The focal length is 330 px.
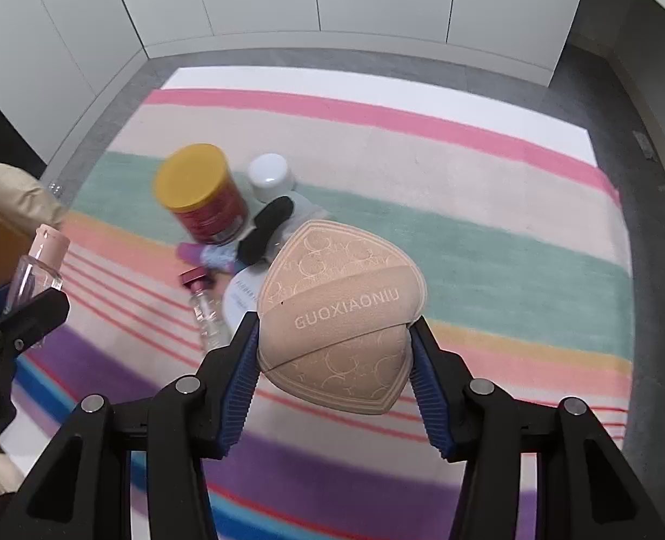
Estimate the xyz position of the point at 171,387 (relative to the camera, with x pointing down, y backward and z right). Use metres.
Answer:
(0.032, -0.076, -0.042)

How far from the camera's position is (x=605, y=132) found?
2.769ft

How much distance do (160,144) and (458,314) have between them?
0.33 meters

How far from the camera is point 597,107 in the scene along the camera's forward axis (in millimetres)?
892

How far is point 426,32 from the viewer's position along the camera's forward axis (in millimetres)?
897

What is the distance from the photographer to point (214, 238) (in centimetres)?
24.0

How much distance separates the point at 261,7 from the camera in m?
0.91

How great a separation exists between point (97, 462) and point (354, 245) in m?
0.10

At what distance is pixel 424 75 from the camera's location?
96.4 centimetres

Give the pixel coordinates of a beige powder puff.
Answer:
[338, 322]

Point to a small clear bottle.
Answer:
(208, 309)

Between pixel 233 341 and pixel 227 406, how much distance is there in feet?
0.09

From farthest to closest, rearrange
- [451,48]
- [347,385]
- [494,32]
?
[451,48], [494,32], [347,385]

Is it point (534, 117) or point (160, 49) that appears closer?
point (534, 117)

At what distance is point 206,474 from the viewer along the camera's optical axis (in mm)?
185

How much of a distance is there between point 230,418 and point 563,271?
0.845ft

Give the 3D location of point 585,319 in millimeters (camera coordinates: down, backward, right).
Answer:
(45, -205, 199)

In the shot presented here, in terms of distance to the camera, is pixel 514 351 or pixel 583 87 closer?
pixel 514 351

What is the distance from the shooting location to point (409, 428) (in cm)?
19.3

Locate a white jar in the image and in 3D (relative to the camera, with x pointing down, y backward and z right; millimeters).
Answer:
(270, 177), at (-70, -243, -47)
